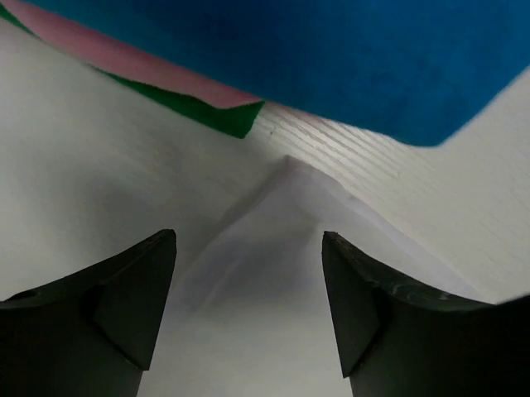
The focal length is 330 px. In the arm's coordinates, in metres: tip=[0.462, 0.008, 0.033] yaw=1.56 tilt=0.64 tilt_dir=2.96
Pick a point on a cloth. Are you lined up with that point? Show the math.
Cloth: at (406, 69)
Going straight down, the gripper lands at: (243, 223)
Offset right in the picture ≈ 0.030 m
Offset up in the picture ≈ 0.064 m
Picture right, in the arm's axes = (cos(yaw), sin(yaw)) = (cos(1.56), sin(1.56)) = (0.011, 1.000)
Picture up, in the arm's axes = (-sin(yaw), cos(yaw)) = (-1.000, 0.011)
Move = offset right * picture right + offset up * picture up = 0.030 * (0.011, 1.000) + 0.064 * (-1.000, 0.011) = (-0.064, 0.031) m
Goal = tip + move = (0.462, 0.008) + (-0.064, 0.031) = (0.398, 0.039) m
Length of the move = sqrt((-0.064)^2 + 0.031^2) = 0.071 m
Lined up (within 0.02 m)? 0.071 >= 0.02, so no
